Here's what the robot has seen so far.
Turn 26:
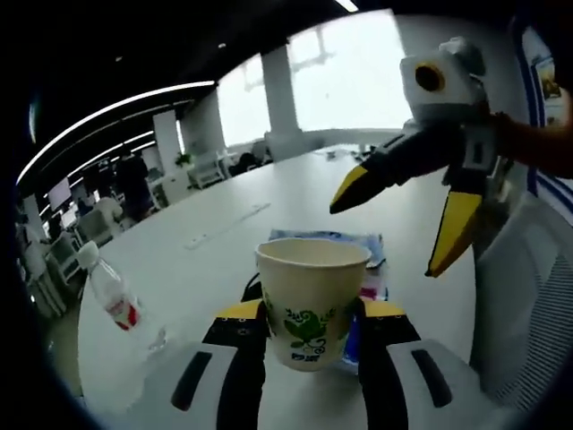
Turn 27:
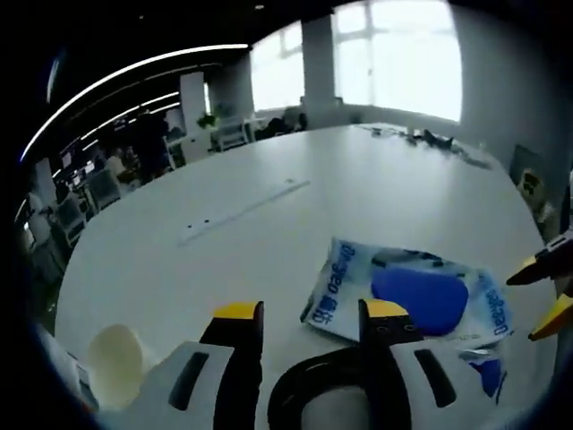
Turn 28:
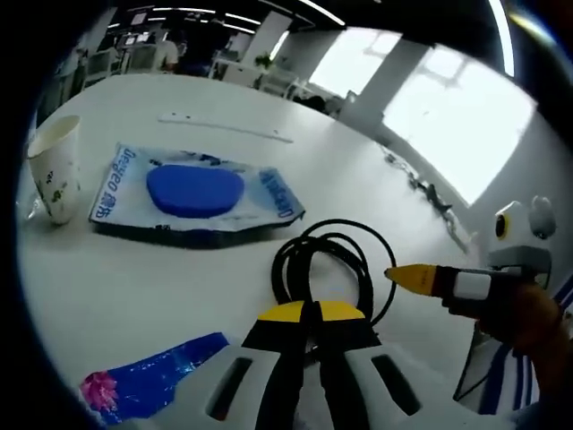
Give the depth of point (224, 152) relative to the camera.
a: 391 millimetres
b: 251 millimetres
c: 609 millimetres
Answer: b
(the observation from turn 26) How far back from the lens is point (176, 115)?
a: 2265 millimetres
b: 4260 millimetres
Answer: b
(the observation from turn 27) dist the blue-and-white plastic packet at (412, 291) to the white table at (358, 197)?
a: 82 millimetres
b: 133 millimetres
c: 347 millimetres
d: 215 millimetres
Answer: d
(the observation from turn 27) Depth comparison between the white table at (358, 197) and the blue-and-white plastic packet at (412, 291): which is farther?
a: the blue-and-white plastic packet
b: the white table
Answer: b
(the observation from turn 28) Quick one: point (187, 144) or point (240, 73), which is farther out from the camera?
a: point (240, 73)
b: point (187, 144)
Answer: a
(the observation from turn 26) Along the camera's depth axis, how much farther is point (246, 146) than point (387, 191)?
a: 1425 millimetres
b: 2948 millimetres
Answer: b
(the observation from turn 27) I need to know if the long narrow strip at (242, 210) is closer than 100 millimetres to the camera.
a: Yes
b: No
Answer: b
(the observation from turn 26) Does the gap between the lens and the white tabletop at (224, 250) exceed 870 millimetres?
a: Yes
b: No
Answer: b
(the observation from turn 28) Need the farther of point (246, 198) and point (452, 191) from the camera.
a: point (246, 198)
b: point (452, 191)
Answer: b
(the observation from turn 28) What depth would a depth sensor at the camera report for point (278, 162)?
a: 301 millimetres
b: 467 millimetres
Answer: a
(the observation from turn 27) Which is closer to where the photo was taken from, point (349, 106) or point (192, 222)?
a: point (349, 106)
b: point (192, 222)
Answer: b
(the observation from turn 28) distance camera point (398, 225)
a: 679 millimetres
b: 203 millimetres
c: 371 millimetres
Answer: c
